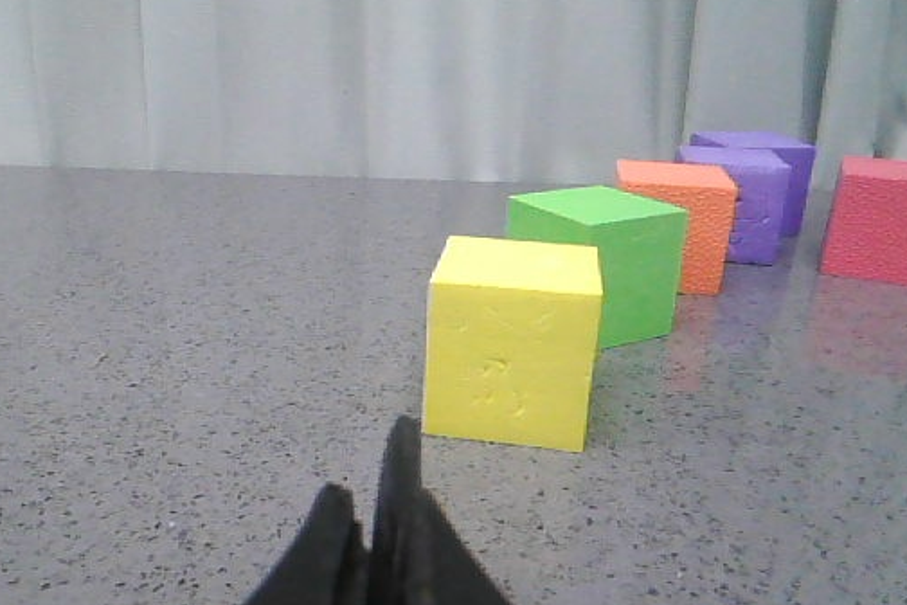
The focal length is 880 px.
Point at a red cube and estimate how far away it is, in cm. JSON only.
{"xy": [888, 220], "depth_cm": 50.2}
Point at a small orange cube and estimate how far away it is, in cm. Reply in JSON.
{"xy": [684, 224], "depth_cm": 41.3}
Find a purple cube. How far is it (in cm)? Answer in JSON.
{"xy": [753, 186], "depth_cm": 52.3}
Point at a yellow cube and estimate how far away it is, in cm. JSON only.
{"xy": [510, 341], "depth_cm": 31.2}
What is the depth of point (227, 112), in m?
0.739
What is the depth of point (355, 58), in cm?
72.3
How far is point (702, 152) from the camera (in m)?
0.562
